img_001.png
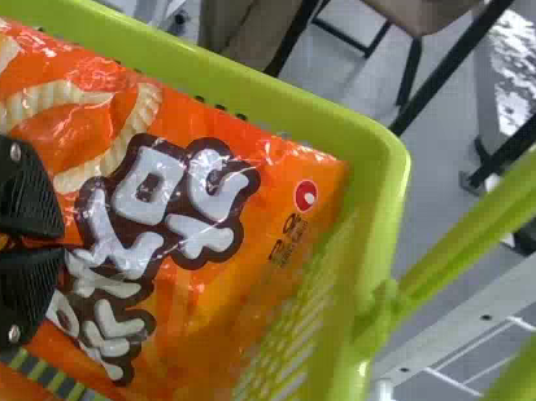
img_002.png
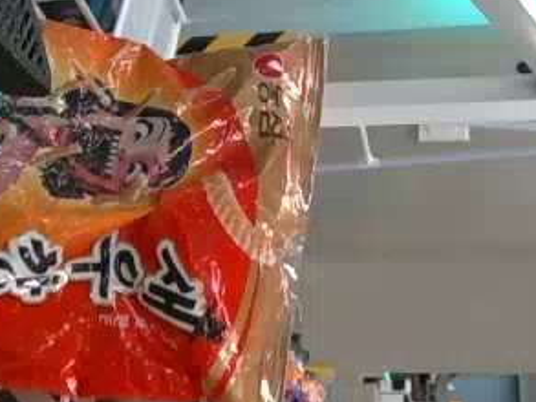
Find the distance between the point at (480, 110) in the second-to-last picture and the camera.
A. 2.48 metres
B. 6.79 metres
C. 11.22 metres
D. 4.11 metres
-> A.
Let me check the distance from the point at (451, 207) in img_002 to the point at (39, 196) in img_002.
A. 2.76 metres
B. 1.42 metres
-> B.
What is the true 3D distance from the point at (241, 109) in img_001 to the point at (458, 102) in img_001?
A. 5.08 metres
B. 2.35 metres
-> B.
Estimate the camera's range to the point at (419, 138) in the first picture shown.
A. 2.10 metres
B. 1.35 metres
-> A.
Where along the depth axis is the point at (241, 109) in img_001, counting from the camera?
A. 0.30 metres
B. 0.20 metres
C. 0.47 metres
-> A.
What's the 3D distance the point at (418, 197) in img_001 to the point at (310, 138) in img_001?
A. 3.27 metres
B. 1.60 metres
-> B.
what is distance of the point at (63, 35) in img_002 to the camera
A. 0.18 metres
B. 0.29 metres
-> B.
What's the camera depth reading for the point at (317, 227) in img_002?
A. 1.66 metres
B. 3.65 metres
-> A.
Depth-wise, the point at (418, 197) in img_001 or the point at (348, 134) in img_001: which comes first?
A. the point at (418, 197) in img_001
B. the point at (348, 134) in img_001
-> B.
